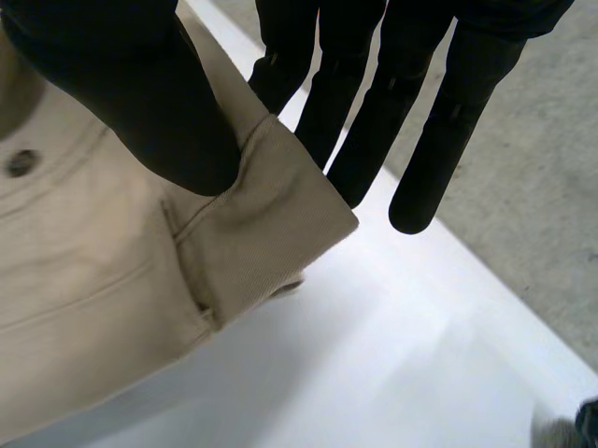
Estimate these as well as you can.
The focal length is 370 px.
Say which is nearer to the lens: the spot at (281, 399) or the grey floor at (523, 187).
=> Going with the spot at (281, 399).
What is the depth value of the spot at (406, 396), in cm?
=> The spot at (406, 396) sits about 26.9 cm away.
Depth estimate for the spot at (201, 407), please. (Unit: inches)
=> 7.6 in or so.
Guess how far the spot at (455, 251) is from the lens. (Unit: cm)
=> I'd estimate 50.2 cm.
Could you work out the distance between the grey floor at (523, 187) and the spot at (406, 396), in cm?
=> Looks like 36.2 cm.
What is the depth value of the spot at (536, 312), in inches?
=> The spot at (536, 312) sits about 20.0 in away.
